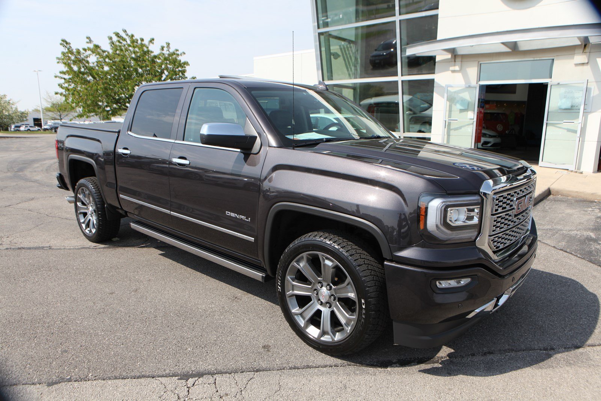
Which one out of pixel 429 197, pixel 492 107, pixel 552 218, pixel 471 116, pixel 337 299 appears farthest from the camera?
pixel 492 107

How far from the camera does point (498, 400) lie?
254 centimetres

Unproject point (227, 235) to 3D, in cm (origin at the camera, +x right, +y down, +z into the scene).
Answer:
(-61, 30, 356)

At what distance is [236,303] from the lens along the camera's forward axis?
380 centimetres

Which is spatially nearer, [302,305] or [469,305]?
[469,305]

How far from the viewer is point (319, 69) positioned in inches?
635

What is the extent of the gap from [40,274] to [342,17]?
44.7 ft

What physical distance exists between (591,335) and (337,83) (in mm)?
13843

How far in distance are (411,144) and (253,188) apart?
1.47 meters

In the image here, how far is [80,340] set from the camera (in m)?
3.14

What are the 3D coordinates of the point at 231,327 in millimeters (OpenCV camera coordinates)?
(-550, 1008, 3377)

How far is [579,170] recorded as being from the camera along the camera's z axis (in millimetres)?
11203

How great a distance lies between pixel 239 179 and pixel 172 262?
1.97 m

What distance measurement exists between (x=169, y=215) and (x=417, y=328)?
2.59m

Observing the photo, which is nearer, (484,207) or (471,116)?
(484,207)

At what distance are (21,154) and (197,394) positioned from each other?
69.9 feet

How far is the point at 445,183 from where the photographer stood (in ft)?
8.25

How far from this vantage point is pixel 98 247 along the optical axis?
539 centimetres

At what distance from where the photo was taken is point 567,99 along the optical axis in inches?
438

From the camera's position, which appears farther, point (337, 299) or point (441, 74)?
point (441, 74)

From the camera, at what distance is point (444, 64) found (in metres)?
13.1

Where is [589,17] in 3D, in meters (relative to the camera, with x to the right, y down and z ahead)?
(7.16, -4.54, 10.55)

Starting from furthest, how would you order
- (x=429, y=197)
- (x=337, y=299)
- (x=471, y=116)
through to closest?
(x=471, y=116) → (x=337, y=299) → (x=429, y=197)
